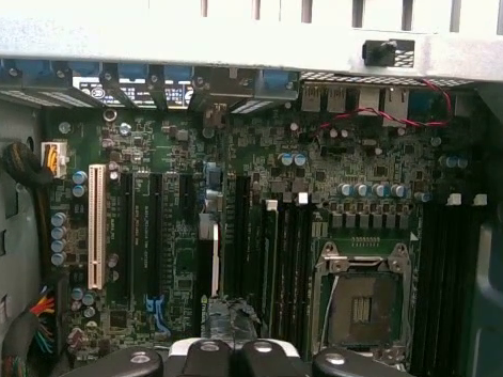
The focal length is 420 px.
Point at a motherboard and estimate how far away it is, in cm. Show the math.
Location: (284, 208)
Endpoints: (52, 223), (422, 220)
Span in pixels = √((422 - 52)² + (223 - 220)²) = 370 px
Actual span ≈ 27.4 cm
Distance from the camera = focal length · actual span / span in pixels = 420 · 27.4 / 370 = 31.1 cm
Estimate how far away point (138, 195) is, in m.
0.301
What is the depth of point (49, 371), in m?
0.266
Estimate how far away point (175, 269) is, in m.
0.308
